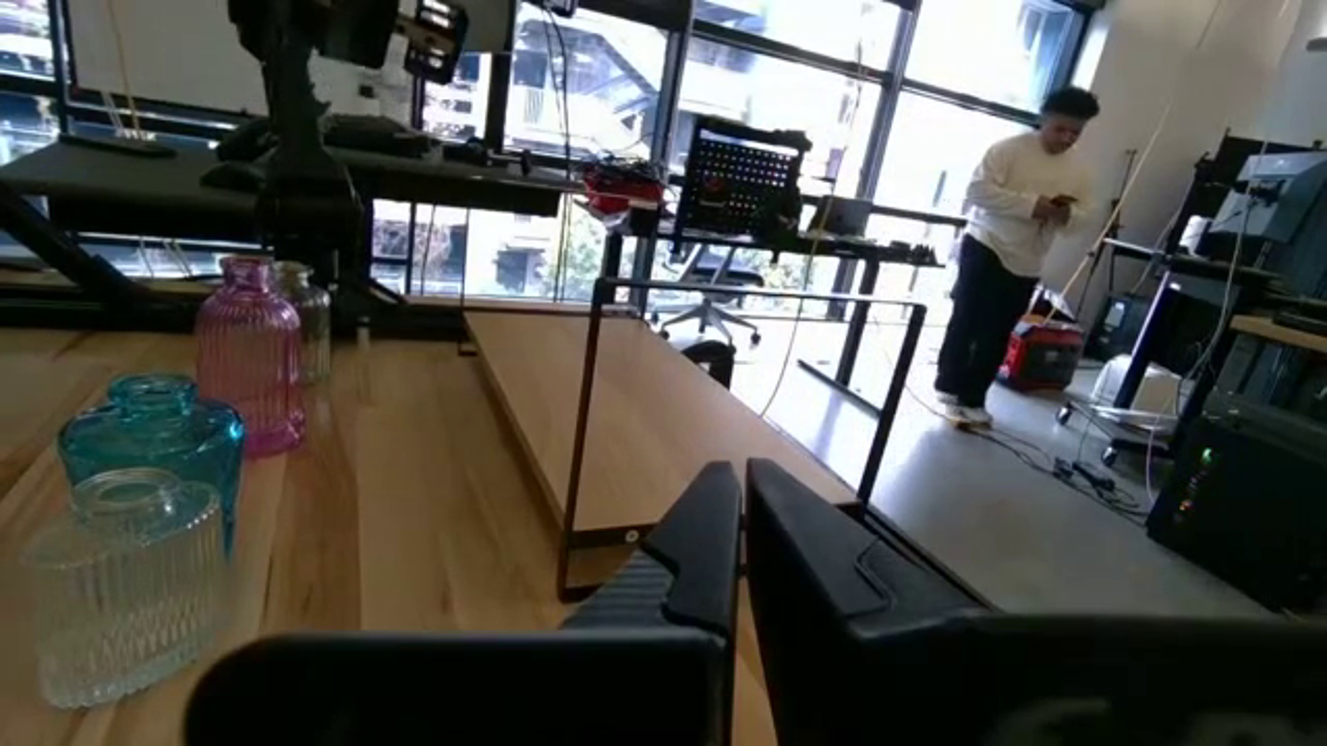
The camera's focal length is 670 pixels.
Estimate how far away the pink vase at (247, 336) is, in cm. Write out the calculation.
Physical size ≈ 13.0 cm
Edge pixels: (244, 257), (253, 455)
Size in pixels = √((253 - 244)² + (455 - 257)²) = 198 px
Distance = focal length × physical size / size in pixels = 670 × 13.0 / 198 = 44.0 cm
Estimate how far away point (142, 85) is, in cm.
255.5
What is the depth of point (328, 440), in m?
0.490
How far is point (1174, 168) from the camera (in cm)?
480.5
